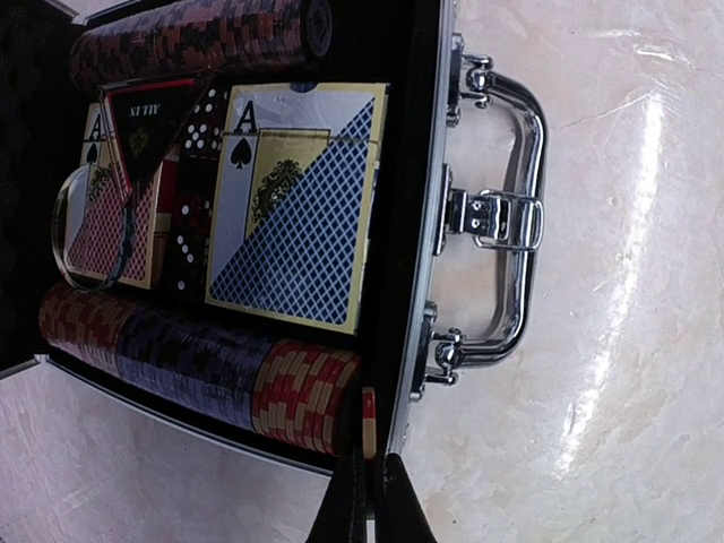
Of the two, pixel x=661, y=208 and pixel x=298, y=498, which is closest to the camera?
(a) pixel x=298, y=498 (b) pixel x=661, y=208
(b)
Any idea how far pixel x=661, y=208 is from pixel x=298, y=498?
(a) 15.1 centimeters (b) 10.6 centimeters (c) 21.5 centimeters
(c)
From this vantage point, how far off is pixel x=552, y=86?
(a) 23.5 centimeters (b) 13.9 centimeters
(b)
